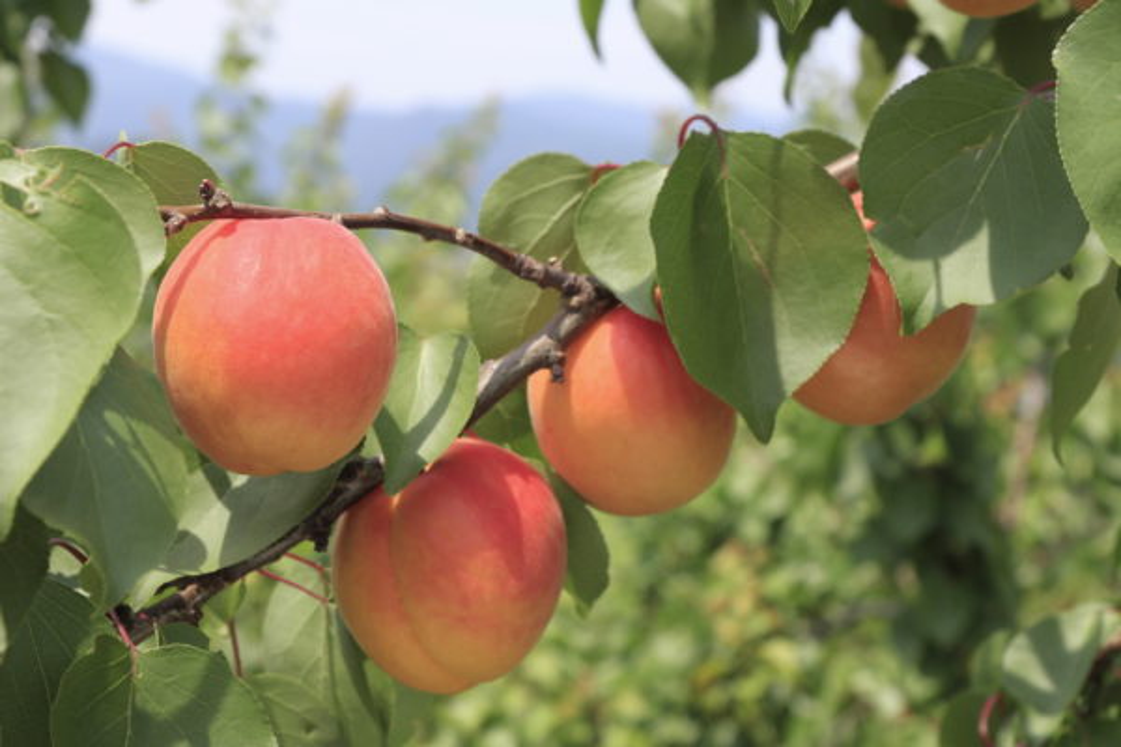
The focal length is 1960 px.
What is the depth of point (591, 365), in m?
0.431
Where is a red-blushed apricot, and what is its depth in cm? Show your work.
Location: (453, 568)
Endpoints: (380, 665), (529, 465)
Apparent span = √((529 − 380)² + (665 − 465)²) = 249 px
True span ≈ 5.3 cm
Depth = focal length × true span / apparent span = 1960 × 5.3 / 249 = 41.7 cm
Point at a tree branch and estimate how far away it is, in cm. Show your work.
Location: (372, 473)
Endpoints: (120, 607), (854, 154)
Apparent span = √((854 − 120)² + (607 − 154)²) = 863 px
True span ≈ 18.7 cm
Depth = focal length × true span / apparent span = 1960 × 18.7 / 863 = 42.5 cm
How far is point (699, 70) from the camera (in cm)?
52.7
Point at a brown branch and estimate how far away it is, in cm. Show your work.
Location: (370, 469)
Endpoints: (135, 641), (613, 297)
Apparent span = √((613 − 135)² + (641 − 297)²) = 589 px
True span ≈ 12.8 cm
Depth = focal length × true span / apparent span = 1960 × 12.8 / 589 = 42.6 cm
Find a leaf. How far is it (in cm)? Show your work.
Location: (755, 267)
Endpoints: (744, 133), (770, 432)
Apparent span = √((770 − 744)² + (432 − 133)²) = 300 px
True span ≈ 6.0 cm
Depth = focal length × true span / apparent span = 1960 × 6.0 / 300 = 39.2 cm
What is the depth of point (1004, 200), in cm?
39.7
